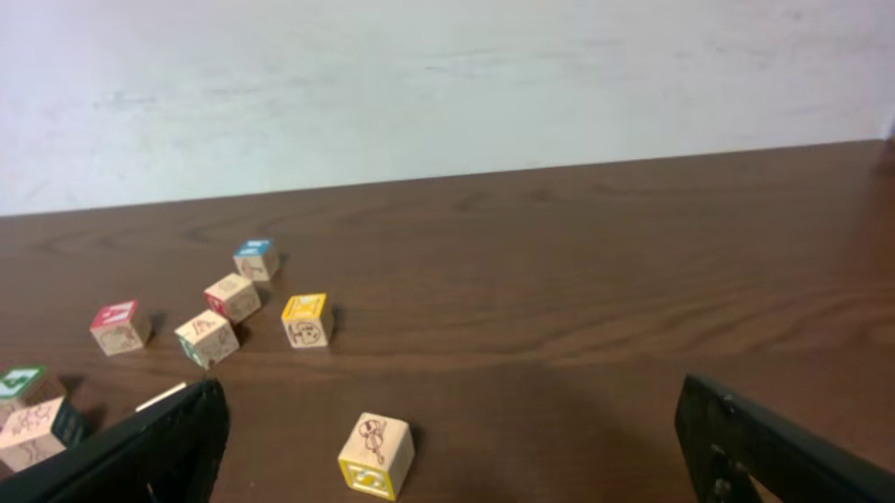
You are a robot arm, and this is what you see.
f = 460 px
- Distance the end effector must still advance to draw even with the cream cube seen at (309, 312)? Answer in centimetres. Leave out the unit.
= 22.4
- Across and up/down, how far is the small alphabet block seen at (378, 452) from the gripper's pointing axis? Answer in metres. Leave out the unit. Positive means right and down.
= -0.035, 0.128
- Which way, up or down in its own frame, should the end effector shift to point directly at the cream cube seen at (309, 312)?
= down
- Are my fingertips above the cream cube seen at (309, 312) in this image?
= no
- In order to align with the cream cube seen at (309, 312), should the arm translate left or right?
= left
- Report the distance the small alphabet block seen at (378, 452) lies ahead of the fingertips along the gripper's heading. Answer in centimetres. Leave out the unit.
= 10.3
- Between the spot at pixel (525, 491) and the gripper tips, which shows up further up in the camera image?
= the gripper tips
